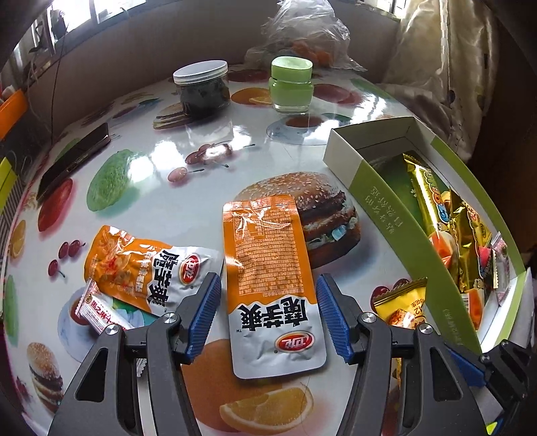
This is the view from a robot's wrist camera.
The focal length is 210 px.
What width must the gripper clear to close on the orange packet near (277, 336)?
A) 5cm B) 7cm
A) 5cm

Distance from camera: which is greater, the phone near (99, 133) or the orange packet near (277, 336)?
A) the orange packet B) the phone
B) the phone

